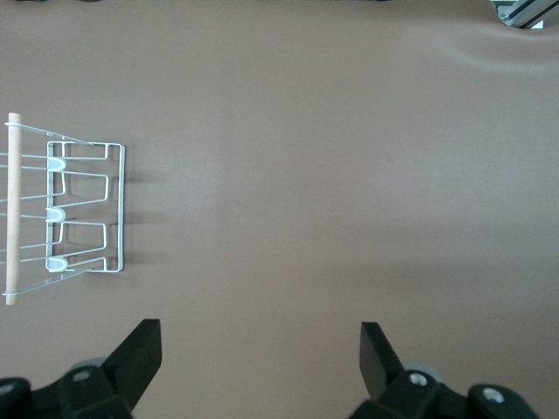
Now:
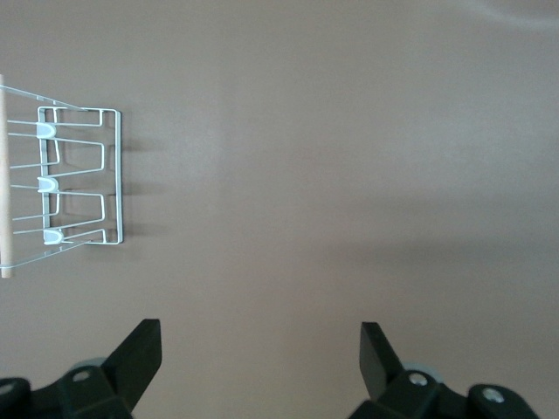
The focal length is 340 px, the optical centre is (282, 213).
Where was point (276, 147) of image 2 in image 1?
[271, 178]
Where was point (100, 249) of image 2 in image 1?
[99, 277]
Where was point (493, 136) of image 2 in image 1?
[474, 168]
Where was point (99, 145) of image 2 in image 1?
[103, 177]
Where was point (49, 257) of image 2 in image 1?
[50, 285]
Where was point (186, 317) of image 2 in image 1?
[183, 344]
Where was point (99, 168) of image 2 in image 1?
[102, 198]
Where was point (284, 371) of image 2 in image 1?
[280, 399]
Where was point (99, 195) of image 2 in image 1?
[101, 225]
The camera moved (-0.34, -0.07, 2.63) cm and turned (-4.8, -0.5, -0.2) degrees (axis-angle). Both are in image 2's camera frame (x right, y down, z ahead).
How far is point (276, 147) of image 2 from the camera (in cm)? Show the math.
In image 1: (271, 178)
Lens distortion: small
With the camera's turn undone = (271, 178) rotated by (4.8, 0.5, 0.2) degrees = (274, 149)
Parallax in x = 274 - 276 = -2 px, too small to triangulate
Depth ≈ 56.6 cm
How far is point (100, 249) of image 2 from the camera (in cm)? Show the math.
In image 1: (99, 277)
Lens distortion: small
With the camera's turn undone = (99, 277) rotated by (4.8, 0.5, 0.2) degrees = (105, 247)
Parallax in x = 105 - 100 = 5 px, too small to triangulate
Depth ≈ 59.1 cm
